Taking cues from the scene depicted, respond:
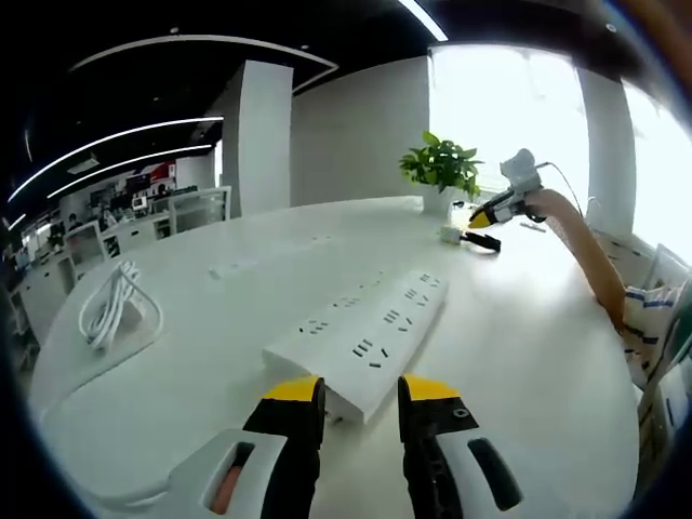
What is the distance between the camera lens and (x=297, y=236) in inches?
20.75

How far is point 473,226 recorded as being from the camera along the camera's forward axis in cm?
43.7

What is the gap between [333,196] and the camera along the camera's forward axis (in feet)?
9.859

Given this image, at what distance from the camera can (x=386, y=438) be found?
0.370ft

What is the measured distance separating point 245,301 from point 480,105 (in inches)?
95.12

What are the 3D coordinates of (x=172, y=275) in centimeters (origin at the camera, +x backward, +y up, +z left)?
(-32.2, -0.7, 33.9)

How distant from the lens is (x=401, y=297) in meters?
0.215

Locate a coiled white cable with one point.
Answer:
(114,303)

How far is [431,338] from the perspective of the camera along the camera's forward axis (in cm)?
20.2

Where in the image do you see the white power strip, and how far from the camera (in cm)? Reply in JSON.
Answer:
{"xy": [362, 335], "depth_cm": 16.3}

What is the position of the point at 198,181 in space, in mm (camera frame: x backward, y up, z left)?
(-4327, 2224, 3890)

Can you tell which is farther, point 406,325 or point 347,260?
point 347,260

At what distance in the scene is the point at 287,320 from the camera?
226 mm

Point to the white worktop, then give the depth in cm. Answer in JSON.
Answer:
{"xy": [519, 357], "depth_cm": 16.7}

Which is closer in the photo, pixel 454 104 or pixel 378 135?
pixel 454 104

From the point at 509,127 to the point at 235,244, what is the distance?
2.282m

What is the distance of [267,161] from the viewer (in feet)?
7.925

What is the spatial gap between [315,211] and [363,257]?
1.810 feet

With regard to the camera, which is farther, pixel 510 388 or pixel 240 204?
pixel 240 204

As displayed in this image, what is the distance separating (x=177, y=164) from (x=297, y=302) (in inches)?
244.30
